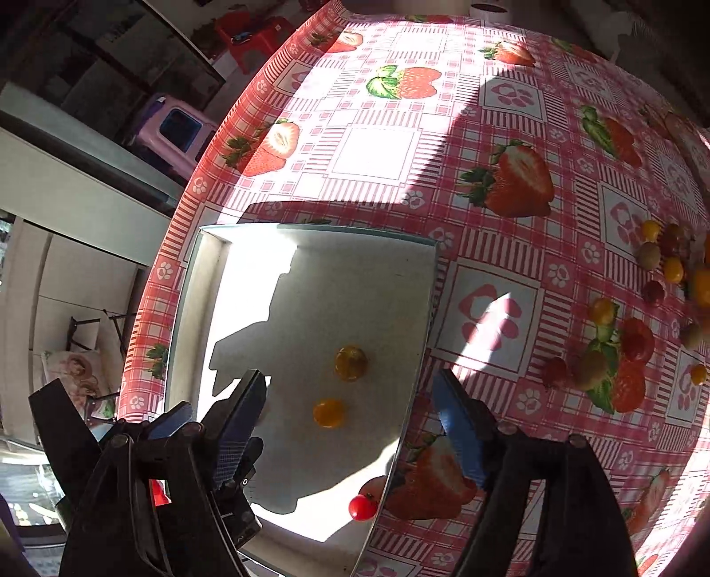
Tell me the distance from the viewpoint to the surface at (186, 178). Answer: 1.14 m, roughly.
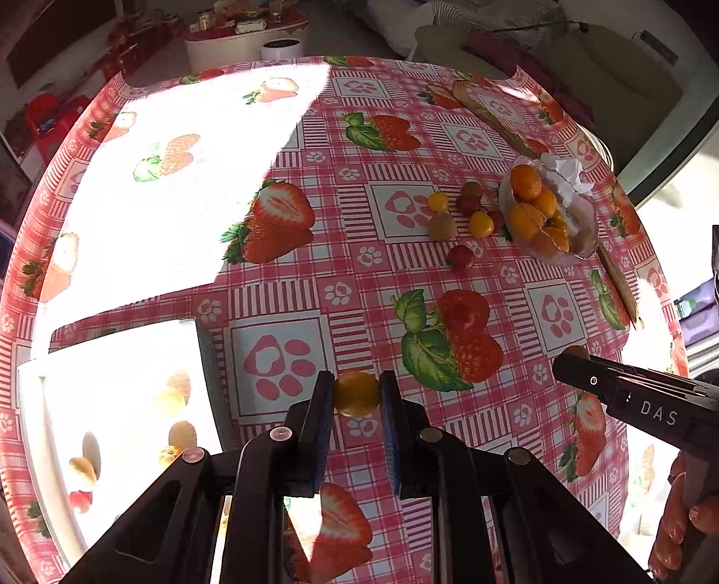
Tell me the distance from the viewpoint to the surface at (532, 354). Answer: 0.21 m, roughly.
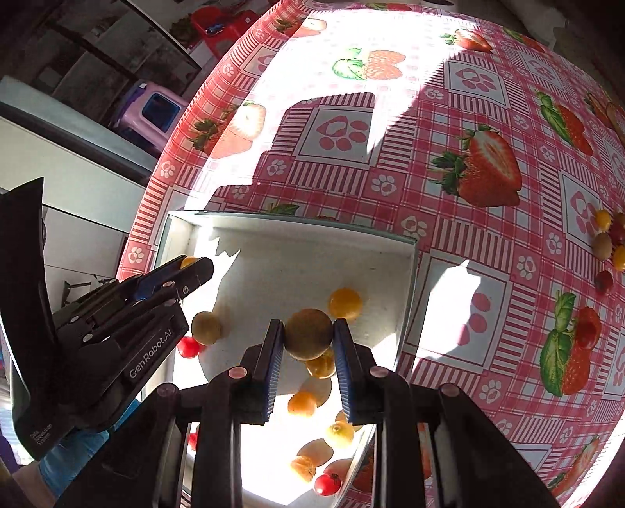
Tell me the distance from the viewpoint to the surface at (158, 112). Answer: 0.94 m, roughly.
